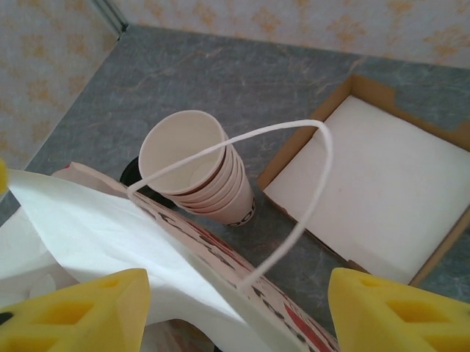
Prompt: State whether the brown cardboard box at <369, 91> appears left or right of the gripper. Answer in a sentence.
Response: The brown cardboard box at <369, 91> is positioned to the gripper's right.

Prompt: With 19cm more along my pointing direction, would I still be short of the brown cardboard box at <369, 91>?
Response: yes

